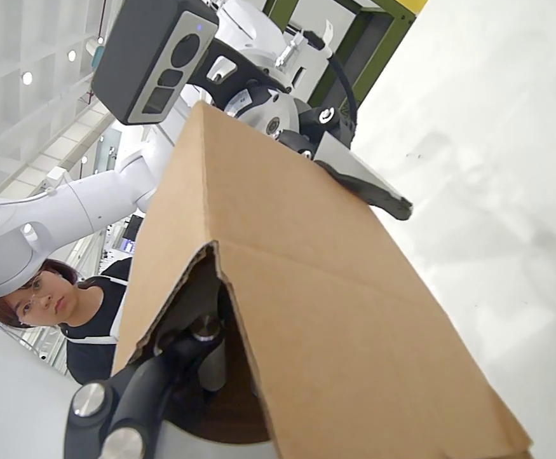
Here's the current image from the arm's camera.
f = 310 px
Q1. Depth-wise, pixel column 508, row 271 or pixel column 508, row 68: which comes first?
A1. pixel column 508, row 271

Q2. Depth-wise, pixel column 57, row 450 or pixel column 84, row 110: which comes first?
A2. pixel column 57, row 450

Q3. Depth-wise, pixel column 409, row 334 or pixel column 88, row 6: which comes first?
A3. pixel column 409, row 334

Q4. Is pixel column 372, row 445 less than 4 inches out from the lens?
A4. yes

